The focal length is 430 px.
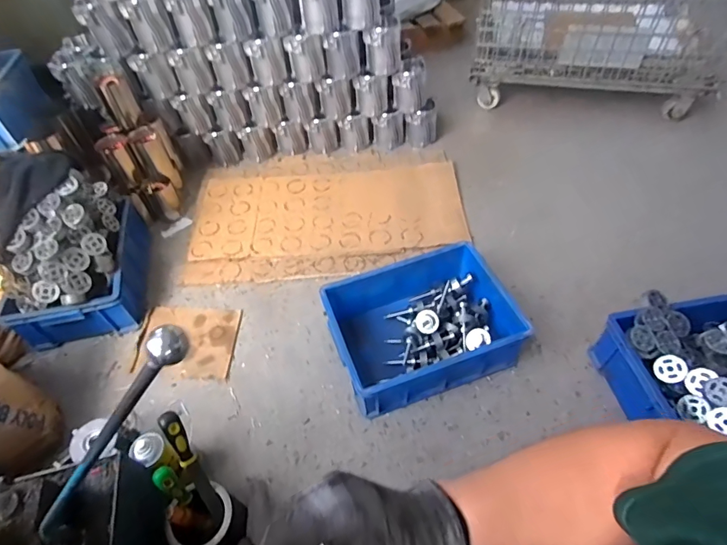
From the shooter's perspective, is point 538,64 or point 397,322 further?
point 538,64

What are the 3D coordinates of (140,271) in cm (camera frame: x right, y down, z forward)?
(-63.8, -0.1, 119.5)

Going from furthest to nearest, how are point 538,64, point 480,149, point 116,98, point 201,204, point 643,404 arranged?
point 480,149 > point 538,64 > point 201,204 > point 116,98 > point 643,404

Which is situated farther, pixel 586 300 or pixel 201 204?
pixel 201 204

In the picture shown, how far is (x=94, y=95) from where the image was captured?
1289mm

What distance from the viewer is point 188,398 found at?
0.982m

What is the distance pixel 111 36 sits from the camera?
119.1cm

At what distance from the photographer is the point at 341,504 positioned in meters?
0.279

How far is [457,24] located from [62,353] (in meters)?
2.011

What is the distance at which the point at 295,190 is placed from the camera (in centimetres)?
143.3

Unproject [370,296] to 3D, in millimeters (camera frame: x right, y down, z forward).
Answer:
(17, 60, 1039)

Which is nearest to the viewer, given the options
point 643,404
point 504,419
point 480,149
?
point 643,404

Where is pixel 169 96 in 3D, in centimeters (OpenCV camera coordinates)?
(-61.5, -55.5, 135.4)

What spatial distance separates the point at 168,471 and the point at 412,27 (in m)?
2.075

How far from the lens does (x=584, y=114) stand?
1758 mm

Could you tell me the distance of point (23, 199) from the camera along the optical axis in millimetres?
931

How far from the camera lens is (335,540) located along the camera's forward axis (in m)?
0.267

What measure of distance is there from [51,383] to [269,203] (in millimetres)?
786

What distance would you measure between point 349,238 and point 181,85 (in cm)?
71.9

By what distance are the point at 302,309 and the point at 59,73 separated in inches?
39.35

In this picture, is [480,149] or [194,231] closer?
[194,231]

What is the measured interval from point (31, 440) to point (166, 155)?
0.872 metres

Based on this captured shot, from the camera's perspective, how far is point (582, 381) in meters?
0.990
